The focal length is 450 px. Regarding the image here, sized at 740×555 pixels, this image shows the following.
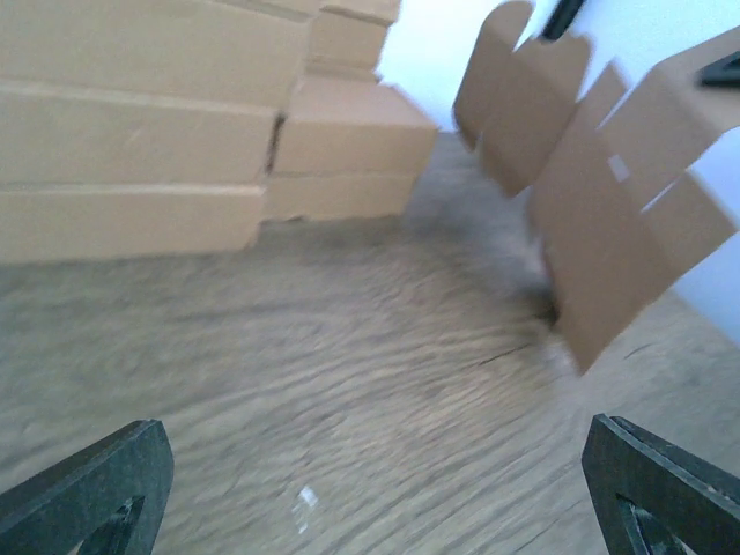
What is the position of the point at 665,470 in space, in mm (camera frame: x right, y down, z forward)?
(45, 29, 69)

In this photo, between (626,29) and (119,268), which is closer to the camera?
(119,268)

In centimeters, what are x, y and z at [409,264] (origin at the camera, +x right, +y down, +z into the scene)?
(3.5, -1.7, 45.7)

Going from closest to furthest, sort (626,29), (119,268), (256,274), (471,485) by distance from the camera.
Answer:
1. (471,485)
2. (119,268)
3. (256,274)
4. (626,29)

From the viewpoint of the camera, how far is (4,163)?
0.813 feet

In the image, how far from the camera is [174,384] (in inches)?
10.92

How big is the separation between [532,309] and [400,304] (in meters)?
0.16

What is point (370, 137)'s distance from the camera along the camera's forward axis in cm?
42.0

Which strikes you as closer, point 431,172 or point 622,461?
point 622,461

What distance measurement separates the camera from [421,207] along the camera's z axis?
1.805ft

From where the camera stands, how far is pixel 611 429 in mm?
85

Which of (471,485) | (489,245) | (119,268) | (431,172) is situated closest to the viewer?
(471,485)

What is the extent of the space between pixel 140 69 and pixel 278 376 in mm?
202

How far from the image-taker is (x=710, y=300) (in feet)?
2.13

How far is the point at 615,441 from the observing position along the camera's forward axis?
0.08 meters

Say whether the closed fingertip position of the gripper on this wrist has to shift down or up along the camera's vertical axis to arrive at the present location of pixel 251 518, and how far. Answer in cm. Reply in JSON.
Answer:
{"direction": "down", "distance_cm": 9.1}

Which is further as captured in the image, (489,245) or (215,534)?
(489,245)

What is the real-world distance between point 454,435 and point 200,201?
0.25 m

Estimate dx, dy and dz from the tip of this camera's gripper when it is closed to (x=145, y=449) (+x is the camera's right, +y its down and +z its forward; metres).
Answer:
(-0.045, -0.002, -0.009)

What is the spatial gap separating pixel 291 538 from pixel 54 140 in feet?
0.84

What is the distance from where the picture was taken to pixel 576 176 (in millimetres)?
414

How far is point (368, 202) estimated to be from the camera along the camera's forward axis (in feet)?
1.57

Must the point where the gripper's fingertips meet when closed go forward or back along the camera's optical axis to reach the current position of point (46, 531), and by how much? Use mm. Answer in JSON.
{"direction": "back", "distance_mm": 33}

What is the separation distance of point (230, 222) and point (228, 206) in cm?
1.6

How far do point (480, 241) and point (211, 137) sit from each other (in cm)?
34.1

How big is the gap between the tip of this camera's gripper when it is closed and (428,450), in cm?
23.0

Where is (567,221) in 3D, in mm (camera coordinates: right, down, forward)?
(182, -57, 427)
